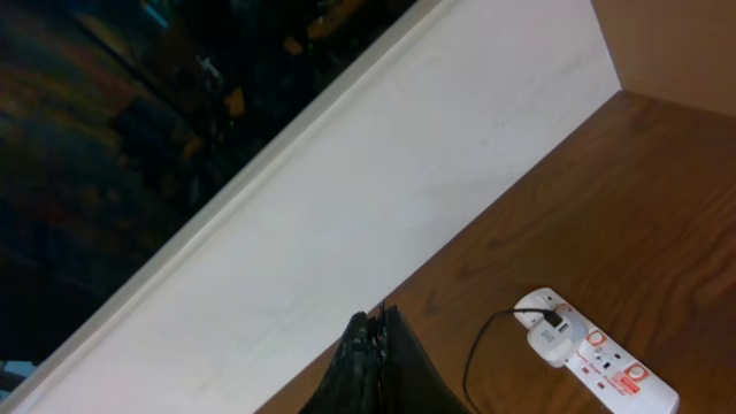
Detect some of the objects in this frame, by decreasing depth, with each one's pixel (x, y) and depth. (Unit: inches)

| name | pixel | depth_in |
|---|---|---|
| black cable | [136, 74] | 73.8 |
| white power adapter | [556, 340] | 18.7 |
| white power strip | [626, 385] | 16.9 |

